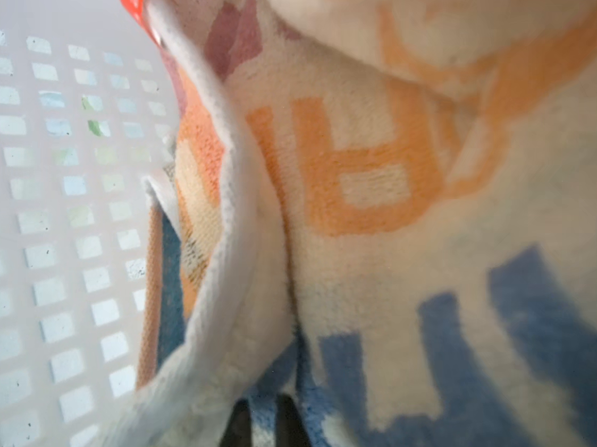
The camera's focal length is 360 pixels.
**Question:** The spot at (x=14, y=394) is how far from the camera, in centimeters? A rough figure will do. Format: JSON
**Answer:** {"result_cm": 9}

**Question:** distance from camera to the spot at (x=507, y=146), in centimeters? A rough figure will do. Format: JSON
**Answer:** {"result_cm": 6}

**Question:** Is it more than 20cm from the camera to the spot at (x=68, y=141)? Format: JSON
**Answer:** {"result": false}

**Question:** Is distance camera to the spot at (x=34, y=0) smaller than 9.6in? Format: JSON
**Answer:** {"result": true}

